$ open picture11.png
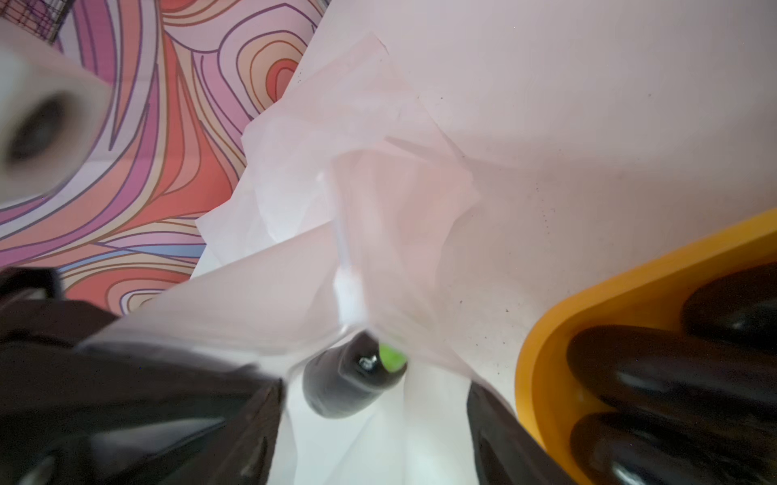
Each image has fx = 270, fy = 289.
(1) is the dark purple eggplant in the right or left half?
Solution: Right.
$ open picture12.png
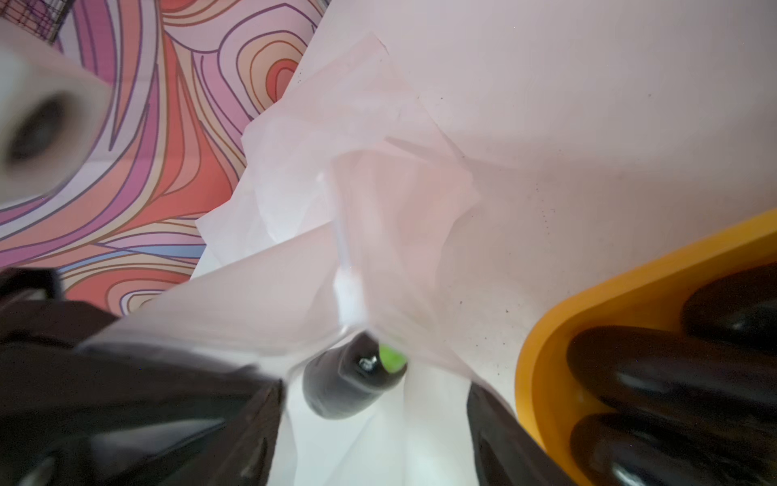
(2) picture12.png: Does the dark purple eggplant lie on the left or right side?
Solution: Right.
